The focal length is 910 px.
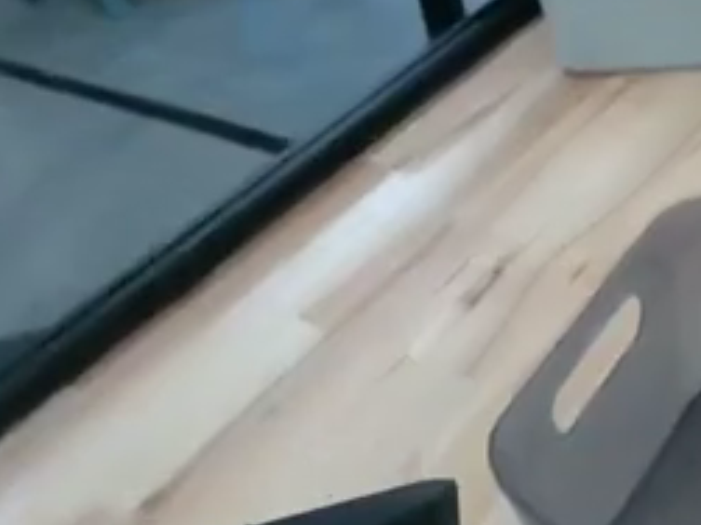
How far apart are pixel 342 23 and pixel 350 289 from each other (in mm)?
2551

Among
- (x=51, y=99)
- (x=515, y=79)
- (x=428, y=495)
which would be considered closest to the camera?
(x=428, y=495)

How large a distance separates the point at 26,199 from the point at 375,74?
0.954 metres

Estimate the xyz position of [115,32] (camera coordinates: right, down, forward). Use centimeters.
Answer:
(-74.4, -75.3, 336.4)

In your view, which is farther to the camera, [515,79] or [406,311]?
[515,79]

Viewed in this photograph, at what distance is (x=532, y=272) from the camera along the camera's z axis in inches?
16.70

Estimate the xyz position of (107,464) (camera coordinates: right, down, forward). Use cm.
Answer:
(-10.1, 8.8, 41.4)

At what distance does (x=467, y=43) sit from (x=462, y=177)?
0.140m

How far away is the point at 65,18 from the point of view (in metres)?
3.583

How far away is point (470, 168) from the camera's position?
50.9 centimetres

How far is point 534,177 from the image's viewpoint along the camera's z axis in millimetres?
484

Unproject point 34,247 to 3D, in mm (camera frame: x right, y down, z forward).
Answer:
(-724, -26, 2392)

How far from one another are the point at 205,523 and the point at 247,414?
0.056 m

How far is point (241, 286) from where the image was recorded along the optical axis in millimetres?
488

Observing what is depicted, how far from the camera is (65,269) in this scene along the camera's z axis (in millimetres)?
2267

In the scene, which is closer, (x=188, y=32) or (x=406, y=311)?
(x=406, y=311)

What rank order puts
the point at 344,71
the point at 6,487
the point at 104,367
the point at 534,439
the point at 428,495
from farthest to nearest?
the point at 344,71
the point at 104,367
the point at 6,487
the point at 534,439
the point at 428,495

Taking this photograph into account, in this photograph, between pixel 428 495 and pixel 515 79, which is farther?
pixel 515 79

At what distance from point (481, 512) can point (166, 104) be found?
259.0 cm

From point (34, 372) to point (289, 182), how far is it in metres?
0.163

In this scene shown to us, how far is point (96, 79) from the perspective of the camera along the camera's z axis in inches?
121.64

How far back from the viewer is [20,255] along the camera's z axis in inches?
93.92

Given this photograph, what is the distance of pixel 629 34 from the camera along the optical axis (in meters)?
0.528
